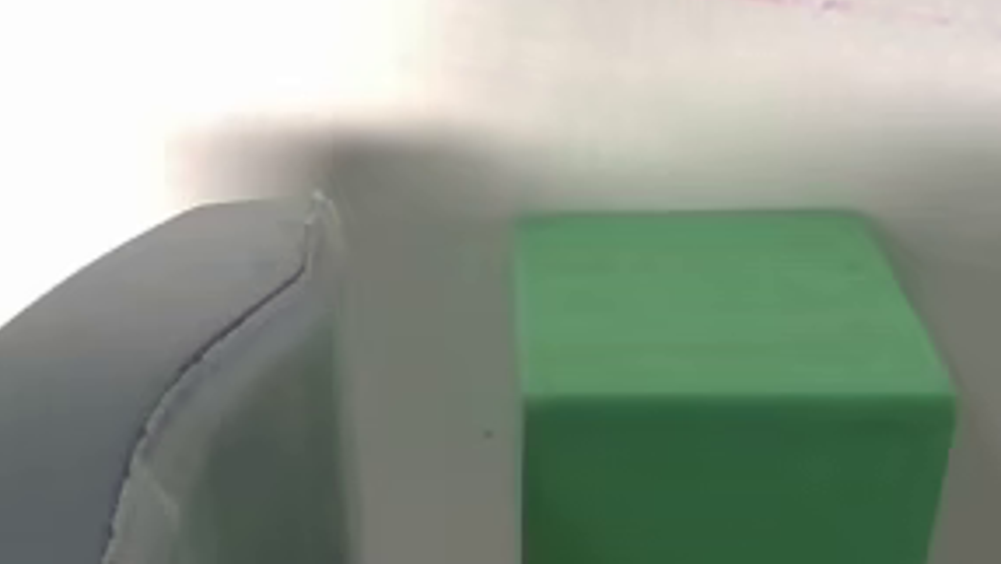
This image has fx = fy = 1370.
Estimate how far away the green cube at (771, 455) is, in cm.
12.3
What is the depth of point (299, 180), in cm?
16.3
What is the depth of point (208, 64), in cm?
15.6
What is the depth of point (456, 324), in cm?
17.1
